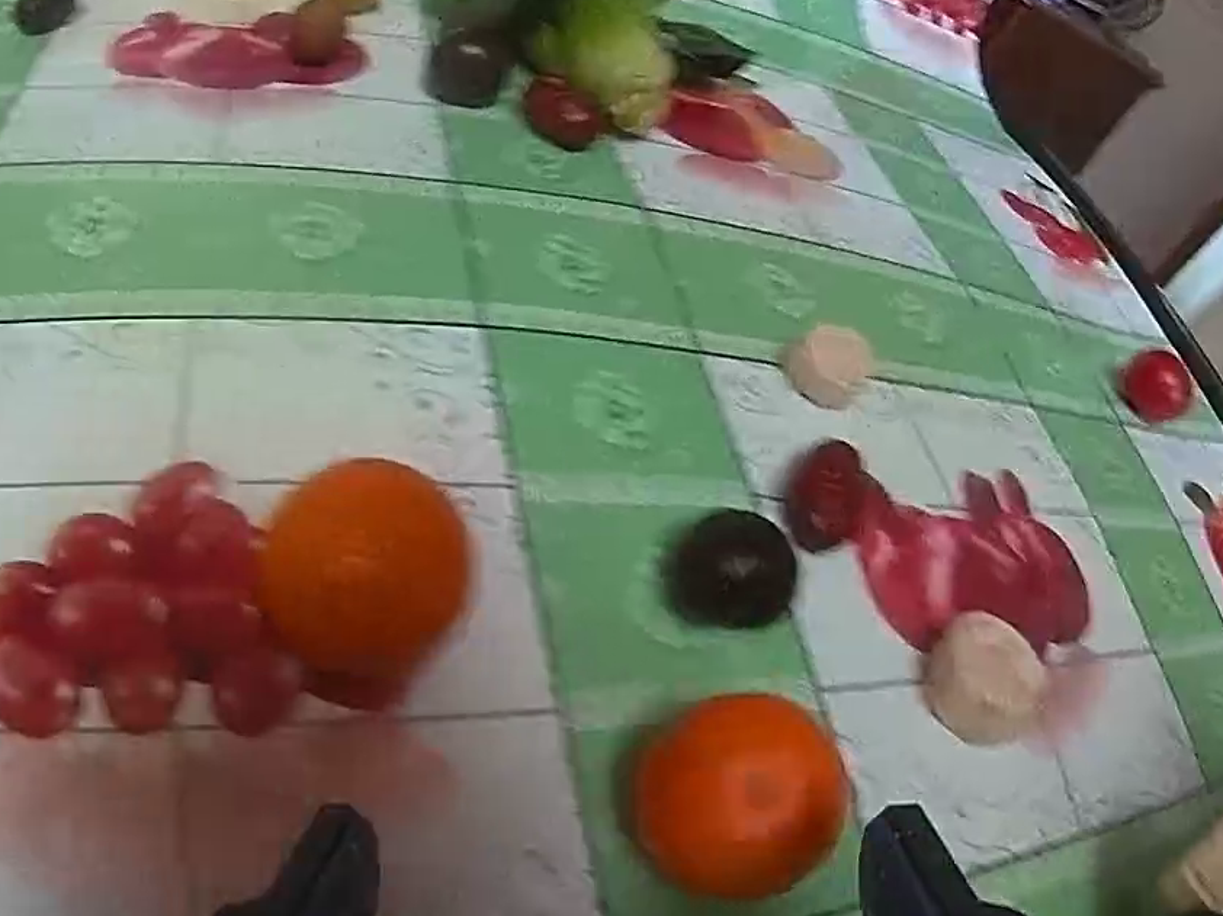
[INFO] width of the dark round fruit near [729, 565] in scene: 2.6cm.
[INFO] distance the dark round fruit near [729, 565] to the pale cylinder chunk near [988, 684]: 6.8cm.
